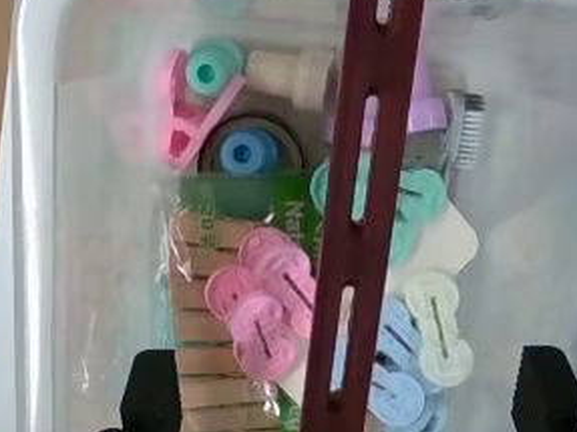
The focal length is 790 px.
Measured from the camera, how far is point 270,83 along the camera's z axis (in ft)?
1.152

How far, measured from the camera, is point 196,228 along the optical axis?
1.149ft

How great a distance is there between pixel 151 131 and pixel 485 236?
6.43 inches

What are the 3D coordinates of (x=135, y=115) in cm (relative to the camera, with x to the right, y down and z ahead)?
(-6.4, -4.2, 33.8)

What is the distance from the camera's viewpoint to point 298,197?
0.347 meters

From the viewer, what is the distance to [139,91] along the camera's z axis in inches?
13.38

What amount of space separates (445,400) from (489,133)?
128 millimetres

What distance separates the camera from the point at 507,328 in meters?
0.375

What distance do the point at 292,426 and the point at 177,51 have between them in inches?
7.04

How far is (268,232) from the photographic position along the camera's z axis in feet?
1.106

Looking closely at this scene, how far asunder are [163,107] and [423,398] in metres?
0.174

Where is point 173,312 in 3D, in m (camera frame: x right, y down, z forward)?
(-0.051, 0.044, 0.353)

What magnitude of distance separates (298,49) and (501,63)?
0.089 m

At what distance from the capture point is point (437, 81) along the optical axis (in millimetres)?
365

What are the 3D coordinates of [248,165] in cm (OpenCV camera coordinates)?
(-1.7, -2.1, 34.5)

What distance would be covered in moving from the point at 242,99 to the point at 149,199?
2.36 inches

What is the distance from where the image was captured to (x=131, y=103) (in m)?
0.335

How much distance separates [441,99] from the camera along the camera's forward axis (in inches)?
14.21
